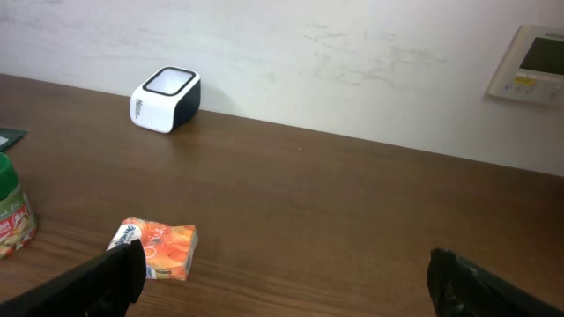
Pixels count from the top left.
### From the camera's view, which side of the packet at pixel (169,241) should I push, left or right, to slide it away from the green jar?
Left.

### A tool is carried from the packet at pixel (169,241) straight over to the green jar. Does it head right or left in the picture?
Left.

